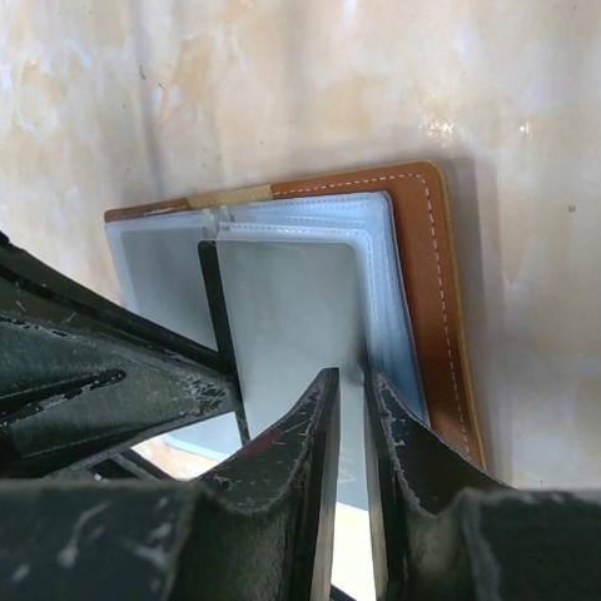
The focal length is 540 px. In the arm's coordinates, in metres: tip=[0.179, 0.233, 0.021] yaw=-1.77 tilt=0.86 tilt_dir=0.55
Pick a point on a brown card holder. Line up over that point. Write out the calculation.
Brown card holder: pixel (412, 184)
Going straight down, the gripper lands at: (361, 374)
Gap right in the image ≈ 0.016 m
Gap up in the image ≈ 0.053 m
Image right, in the arm's axes = (cos(yaw), sin(yaw)) = (cos(-1.77), sin(-1.77)) = (-0.198, -0.980)
Image up, in the arm's axes = (-sin(yaw), cos(yaw)) = (0.980, -0.198)
Move = gap right × image right + gap up × image up = 0.016 × (-0.198, -0.980) + 0.053 × (0.980, -0.198) = (0.049, -0.026) m
Goal = tip + move = (0.179, 0.233) + (0.049, -0.026) = (0.228, 0.207) m
Length of the move = √(0.049² + (-0.026)²) = 0.055 m
Lined up to begin with (within 0.02 m)? 0.055 ≥ 0.02, so no
